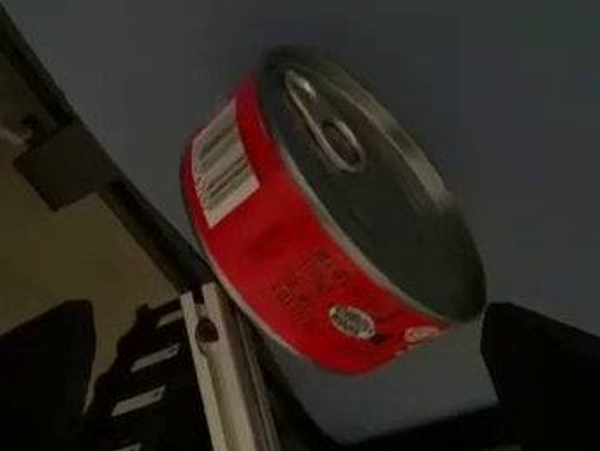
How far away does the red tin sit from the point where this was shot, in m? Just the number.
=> 0.116
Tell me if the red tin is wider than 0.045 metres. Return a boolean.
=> True
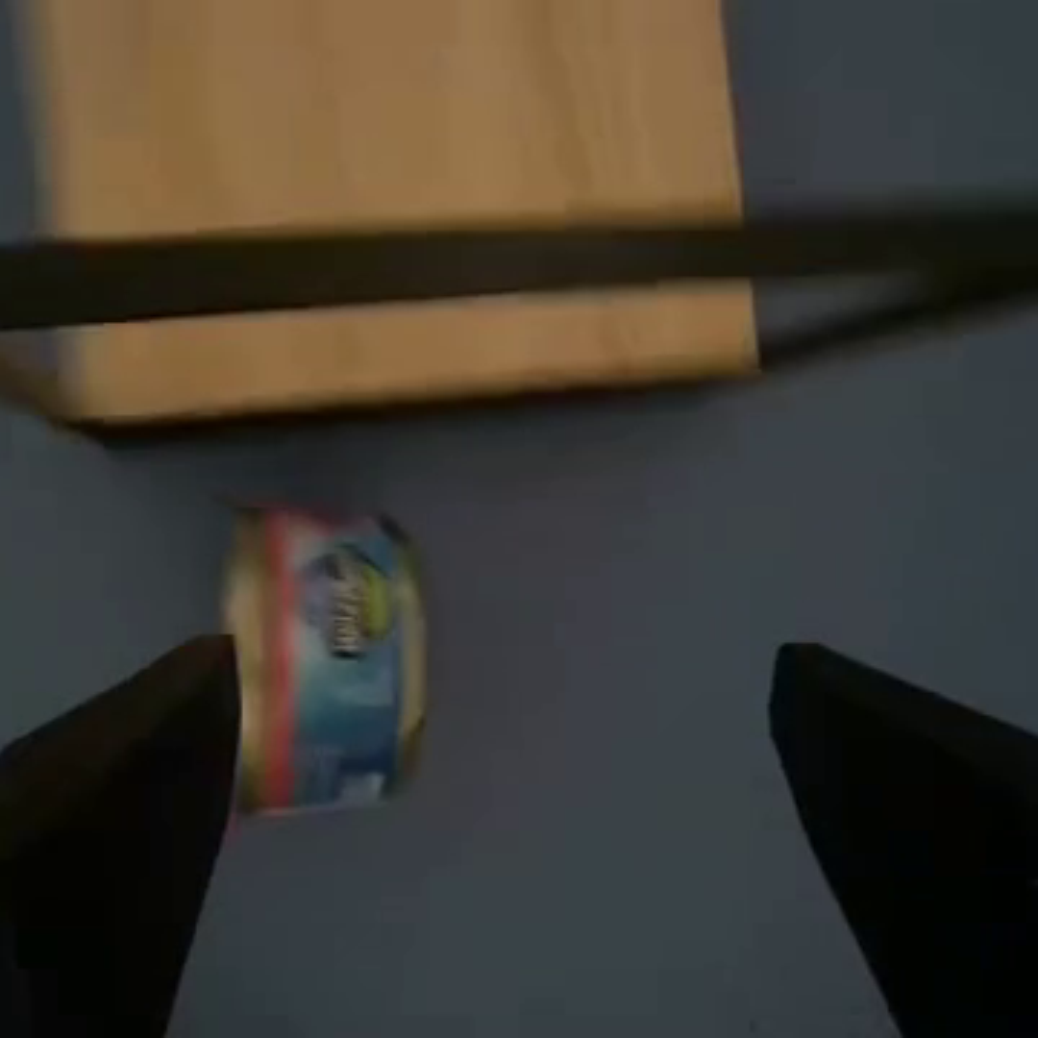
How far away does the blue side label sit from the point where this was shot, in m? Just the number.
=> 0.223
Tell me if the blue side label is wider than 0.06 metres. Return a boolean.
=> False
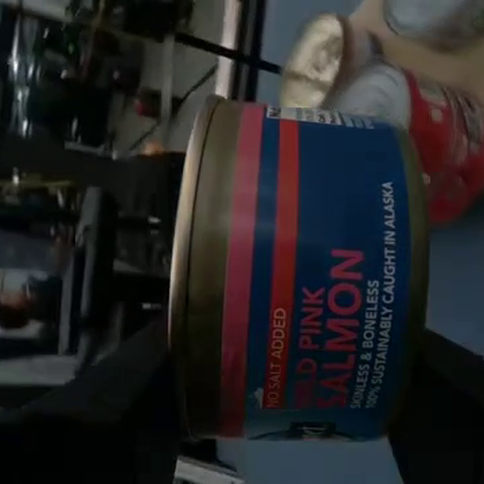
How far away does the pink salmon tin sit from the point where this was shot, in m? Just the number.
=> 0.073
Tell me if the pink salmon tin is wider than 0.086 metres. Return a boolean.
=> False
